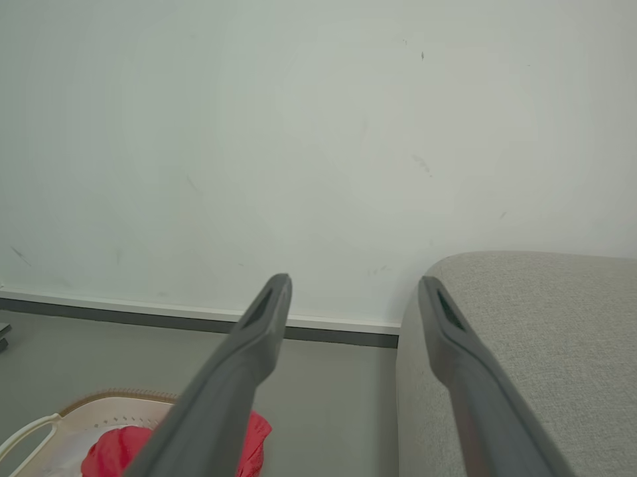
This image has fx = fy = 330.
Along the camera's viewing axis, the surface at [81, 288] is 32.8 inches out.
Between the surface at [176, 232] and the surface at [358, 144], the one more in the foreground is the surface at [358, 144].
The estimated depth of the surface at [598, 424] from the camera is 7.7 inches.
The distance separating the surface at [598, 424] and the surface at [621, 131] is roughly 19.7 inches.
Of the surface at [526, 262] and the surface at [564, 183], the lower depth value goes to the surface at [526, 262].
The distance from the camera to the surface at [621, 131] is 18.3 inches.
